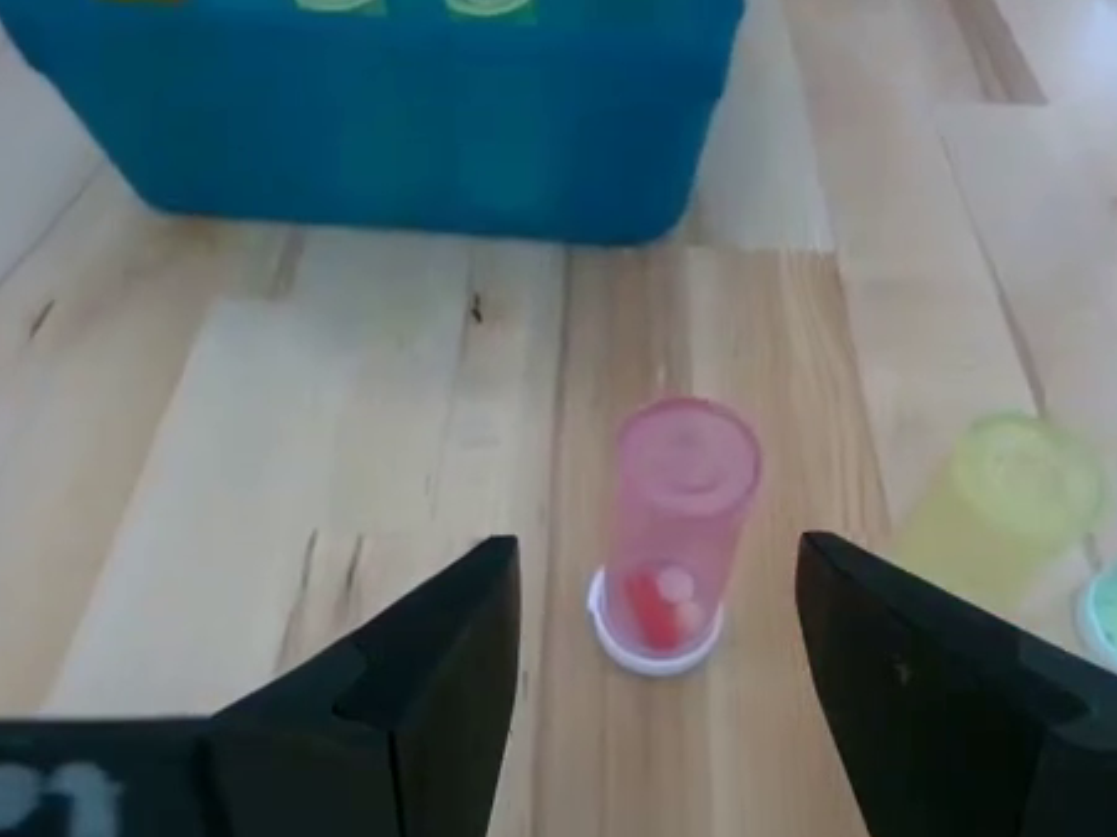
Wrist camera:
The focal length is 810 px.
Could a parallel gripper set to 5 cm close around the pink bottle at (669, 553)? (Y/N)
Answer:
Y
